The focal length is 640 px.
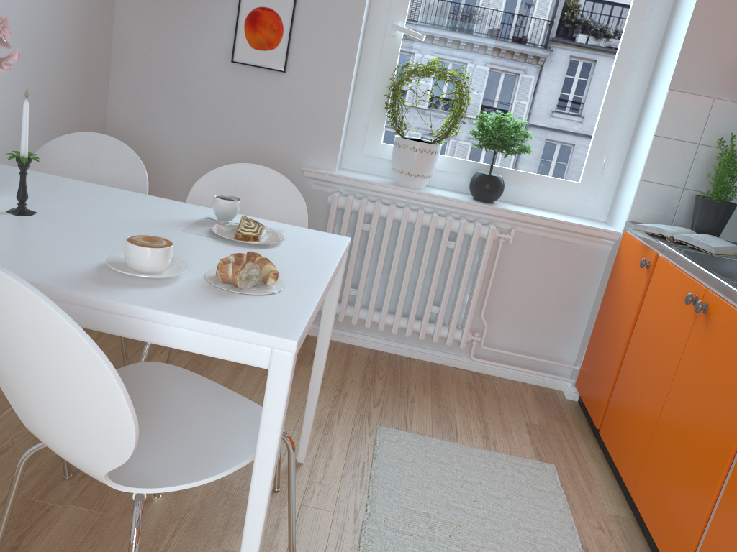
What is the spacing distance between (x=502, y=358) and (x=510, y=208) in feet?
2.40

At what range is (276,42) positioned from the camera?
9.12ft

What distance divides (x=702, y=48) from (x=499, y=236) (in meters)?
1.08

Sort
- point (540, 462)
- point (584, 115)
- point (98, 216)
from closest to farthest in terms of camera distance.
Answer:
point (98, 216) → point (540, 462) → point (584, 115)

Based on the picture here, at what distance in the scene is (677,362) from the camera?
6.60 feet

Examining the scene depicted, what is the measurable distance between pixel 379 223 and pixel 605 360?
3.72 feet

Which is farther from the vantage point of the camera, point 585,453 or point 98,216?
point 585,453

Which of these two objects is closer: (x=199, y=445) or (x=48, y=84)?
(x=199, y=445)

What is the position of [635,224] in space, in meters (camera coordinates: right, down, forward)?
(1.11, -0.17, 2.47)

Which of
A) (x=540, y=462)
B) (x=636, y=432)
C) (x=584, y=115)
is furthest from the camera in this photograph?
(x=584, y=115)

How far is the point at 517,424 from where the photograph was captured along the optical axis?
2.63m

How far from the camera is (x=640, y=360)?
2288 mm

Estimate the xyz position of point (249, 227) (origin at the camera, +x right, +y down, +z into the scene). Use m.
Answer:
(-0.26, -0.11, 1.68)

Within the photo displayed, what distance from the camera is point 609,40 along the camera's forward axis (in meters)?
2.79

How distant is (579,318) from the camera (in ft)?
9.70

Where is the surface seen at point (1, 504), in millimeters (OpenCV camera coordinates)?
(-908, 616, 1667)

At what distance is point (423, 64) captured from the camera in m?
2.78

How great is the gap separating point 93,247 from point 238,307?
401mm

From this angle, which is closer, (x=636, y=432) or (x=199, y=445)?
(x=199, y=445)

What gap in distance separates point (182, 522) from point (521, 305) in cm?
184

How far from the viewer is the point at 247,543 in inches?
48.6

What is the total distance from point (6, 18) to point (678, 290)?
209cm

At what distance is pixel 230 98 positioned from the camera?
287 cm
